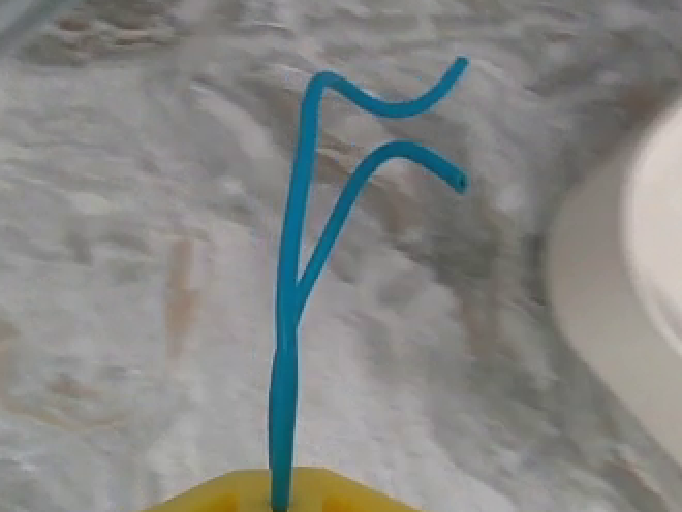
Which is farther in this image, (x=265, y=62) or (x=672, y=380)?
(x=265, y=62)

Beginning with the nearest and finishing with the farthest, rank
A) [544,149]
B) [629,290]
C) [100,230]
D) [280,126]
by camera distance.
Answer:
[629,290] < [100,230] < [280,126] < [544,149]

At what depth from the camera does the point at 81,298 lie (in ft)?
0.94

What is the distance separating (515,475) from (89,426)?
157 millimetres

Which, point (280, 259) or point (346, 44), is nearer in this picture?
point (280, 259)

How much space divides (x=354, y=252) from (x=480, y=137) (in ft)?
0.24

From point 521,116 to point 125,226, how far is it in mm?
170

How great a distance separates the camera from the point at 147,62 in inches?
12.27

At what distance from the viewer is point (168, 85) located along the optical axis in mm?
312

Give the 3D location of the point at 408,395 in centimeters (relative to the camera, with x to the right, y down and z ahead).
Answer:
(2.4, 5.2, 30.9)

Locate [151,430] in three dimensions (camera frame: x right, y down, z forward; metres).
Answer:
(-0.067, 0.061, 0.284)

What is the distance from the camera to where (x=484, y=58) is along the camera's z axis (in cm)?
34.7

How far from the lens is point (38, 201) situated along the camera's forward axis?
0.953ft

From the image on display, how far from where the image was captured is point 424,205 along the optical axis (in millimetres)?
326

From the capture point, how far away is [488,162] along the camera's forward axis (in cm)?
33.7

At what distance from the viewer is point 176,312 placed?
0.29 meters

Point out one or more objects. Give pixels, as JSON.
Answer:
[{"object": "blue cable", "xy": [288, 298]}]

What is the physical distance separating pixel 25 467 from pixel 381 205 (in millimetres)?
162
